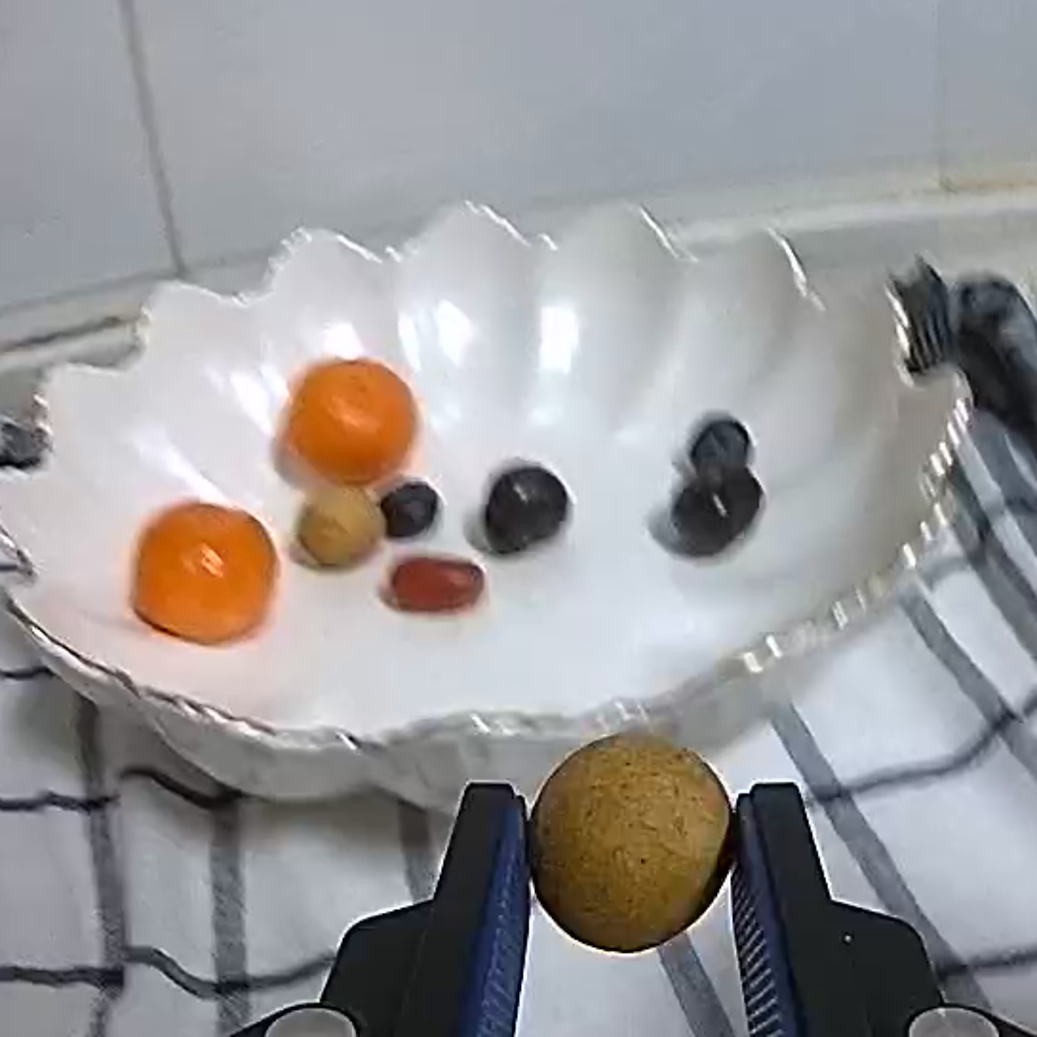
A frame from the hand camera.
Distance of the white scalloped bowl from the lens?
(1) 0.436 metres (2) 0.801 metres (3) 0.238 metres (4) 0.129 metres

(3)

Which of the two, the small tan round fruit or the checked cloth, is further from the camera?
(1) the checked cloth (2) the small tan round fruit

(1)

Teleop here, how wide is the small tan round fruit so I can set the jaws?

0.020 metres

